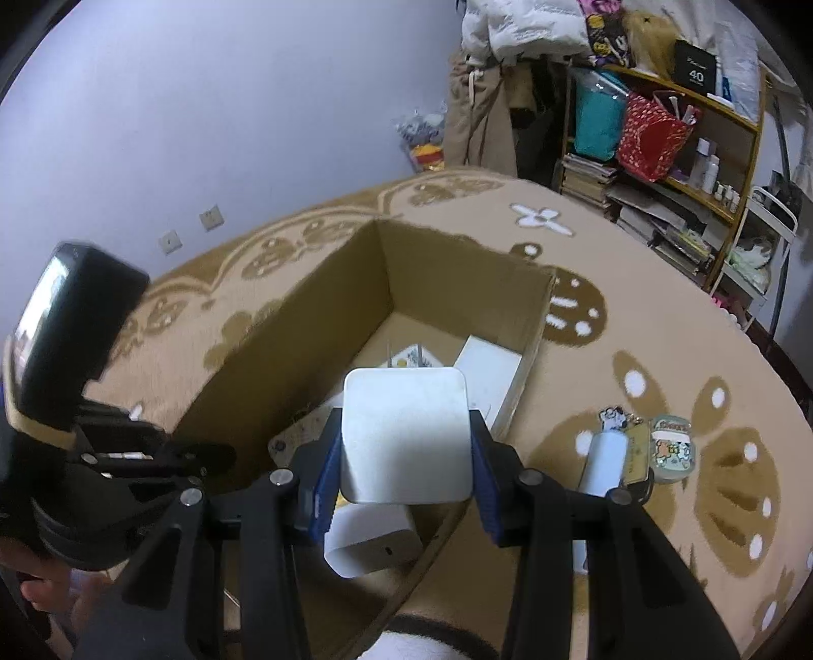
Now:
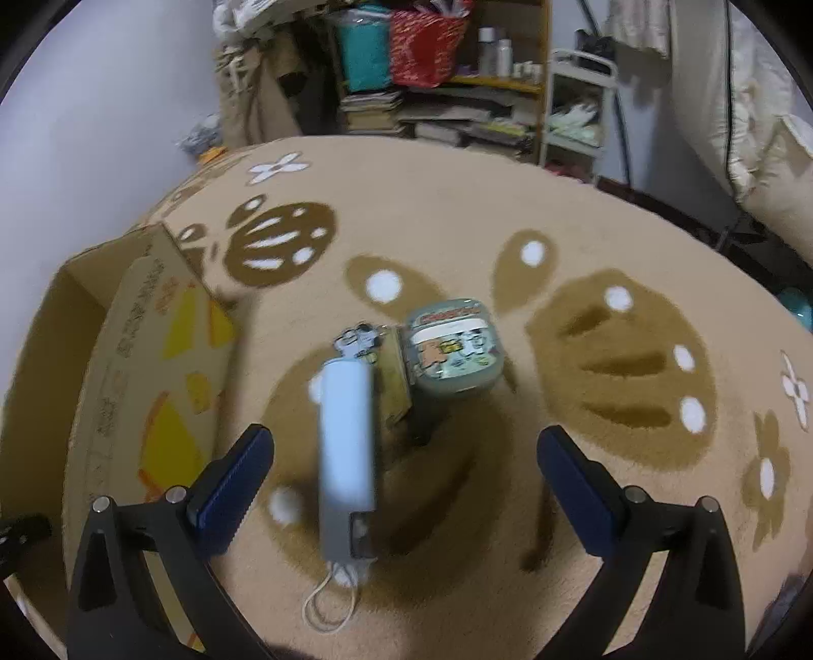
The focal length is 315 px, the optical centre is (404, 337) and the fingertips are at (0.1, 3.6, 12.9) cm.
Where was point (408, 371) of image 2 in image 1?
[650, 456]
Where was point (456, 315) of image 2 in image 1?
[679, 428]
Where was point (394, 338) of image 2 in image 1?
[648, 430]
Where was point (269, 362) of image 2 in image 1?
[548, 406]
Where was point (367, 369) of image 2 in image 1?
[627, 445]
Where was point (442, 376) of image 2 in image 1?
[663, 466]
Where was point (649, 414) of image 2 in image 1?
[737, 534]
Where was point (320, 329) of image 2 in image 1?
[591, 398]
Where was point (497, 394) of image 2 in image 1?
[676, 487]
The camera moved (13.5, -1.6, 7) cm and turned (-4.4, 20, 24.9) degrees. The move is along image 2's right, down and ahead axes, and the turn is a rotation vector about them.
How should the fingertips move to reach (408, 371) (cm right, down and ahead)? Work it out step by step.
In image 1: (650, 456)
Lens distortion: too large to triangulate
Depth ≈ 16.9 cm
Right of the camera = (x - centre x) × depth / focal length = (408 - 404) × 16.9 / 315 = 0.2 cm
Down from the camera = (y - centre y) × depth / focal length = (371 - 337) × 16.9 / 315 = 1.8 cm
From the fingertips = (right, down, depth) - fingertips = (0.2, 1.8, 16.9) - (0.1, 3.6, 12.9) = (0.1, -1.8, 4.0) cm
Between the fingers? no
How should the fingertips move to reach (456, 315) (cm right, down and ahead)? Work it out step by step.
In image 1: (679, 428)
Lens distortion: too large to triangulate
Depth ≈ 18.3 cm
Right of the camera = (x - centre x) × depth / focal length = (456 - 404) × 18.3 / 315 = 3.0 cm
Down from the camera = (y - centre y) × depth / focal length = (315 - 337) × 18.3 / 315 = -1.3 cm
From the fingertips = (right, down, depth) - fingertips = (3.0, -1.3, 18.3) - (0.1, 3.6, 12.9) = (2.9, -4.9, 5.4) cm
Between the fingers? no
